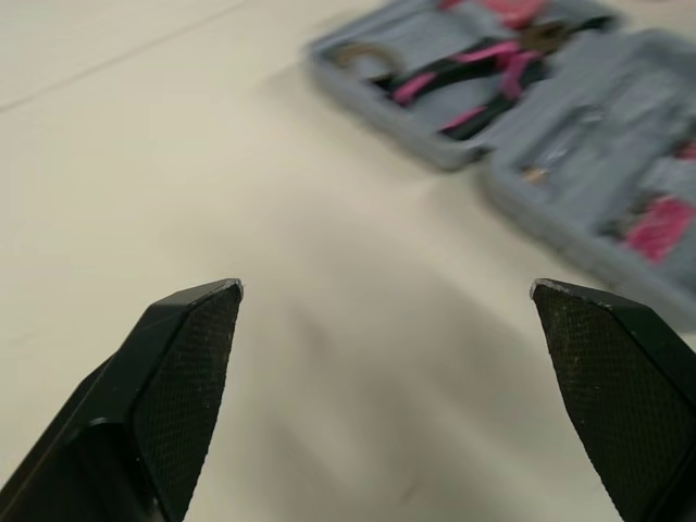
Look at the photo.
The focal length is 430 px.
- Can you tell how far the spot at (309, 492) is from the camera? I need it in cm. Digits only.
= 13.3
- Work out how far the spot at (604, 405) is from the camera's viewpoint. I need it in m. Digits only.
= 0.074
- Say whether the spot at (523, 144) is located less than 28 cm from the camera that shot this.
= Yes.
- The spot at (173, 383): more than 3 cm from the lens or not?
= Yes.
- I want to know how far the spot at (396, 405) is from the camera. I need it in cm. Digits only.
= 15.5
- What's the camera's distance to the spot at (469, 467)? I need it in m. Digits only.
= 0.137
